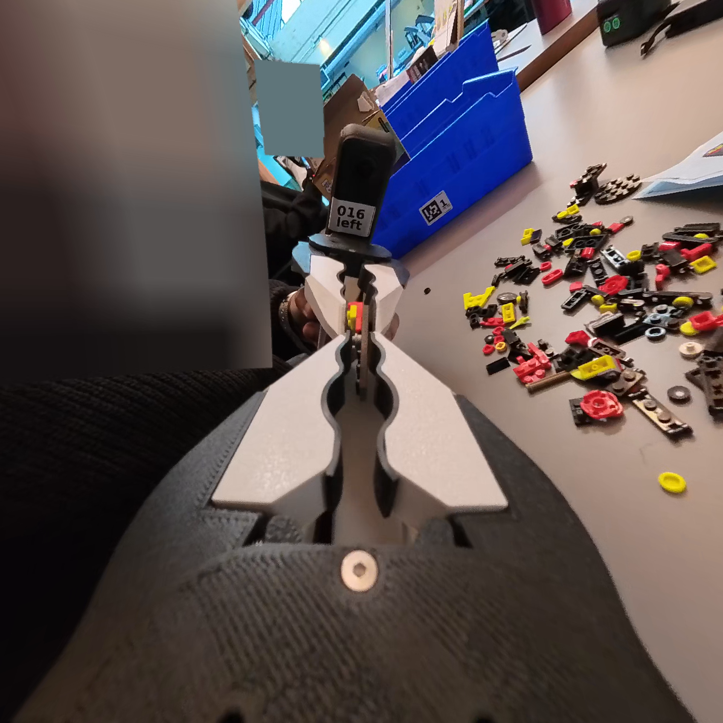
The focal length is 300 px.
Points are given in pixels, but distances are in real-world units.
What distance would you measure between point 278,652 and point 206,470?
0.133ft

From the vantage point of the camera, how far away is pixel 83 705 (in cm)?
3.8

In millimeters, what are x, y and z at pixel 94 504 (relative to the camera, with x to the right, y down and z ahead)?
(-143, 76, 162)

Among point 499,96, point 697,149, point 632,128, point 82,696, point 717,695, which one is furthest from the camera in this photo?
point 499,96

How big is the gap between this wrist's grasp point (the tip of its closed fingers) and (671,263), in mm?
198

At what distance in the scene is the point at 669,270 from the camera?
0.611 feet

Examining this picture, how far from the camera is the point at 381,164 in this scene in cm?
23.5

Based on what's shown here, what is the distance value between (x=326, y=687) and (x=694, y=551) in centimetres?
15.7

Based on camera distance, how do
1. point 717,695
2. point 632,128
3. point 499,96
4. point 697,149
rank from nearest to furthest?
point 717,695, point 697,149, point 632,128, point 499,96

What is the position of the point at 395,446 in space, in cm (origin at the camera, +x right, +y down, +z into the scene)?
(0.9, 2.1, 7.7)

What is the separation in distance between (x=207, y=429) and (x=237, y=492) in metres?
0.18

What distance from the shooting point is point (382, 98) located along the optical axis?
1309 mm

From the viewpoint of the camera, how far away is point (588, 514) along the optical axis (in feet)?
0.47

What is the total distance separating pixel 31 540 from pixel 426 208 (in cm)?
48.4

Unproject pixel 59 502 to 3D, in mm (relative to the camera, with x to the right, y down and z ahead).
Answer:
(-151, 71, 152)

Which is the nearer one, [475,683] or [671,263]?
[475,683]

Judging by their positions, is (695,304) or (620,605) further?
(695,304)

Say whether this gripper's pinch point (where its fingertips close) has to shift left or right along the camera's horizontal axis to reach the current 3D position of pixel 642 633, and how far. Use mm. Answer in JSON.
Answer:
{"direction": "right", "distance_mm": 104}

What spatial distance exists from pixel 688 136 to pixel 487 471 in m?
0.37

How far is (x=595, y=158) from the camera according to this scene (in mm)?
316

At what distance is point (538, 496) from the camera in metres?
0.07

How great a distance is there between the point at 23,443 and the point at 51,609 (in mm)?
78

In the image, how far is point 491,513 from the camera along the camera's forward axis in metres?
0.06

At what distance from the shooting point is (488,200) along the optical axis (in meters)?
0.41

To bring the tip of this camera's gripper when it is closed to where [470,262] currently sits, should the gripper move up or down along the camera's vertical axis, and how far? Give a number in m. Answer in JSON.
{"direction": "up", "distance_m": 0.098}

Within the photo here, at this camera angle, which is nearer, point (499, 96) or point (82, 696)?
point (82, 696)

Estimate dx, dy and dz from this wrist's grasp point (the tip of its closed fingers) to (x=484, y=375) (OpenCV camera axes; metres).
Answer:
(0.095, 0.025, 0.081)
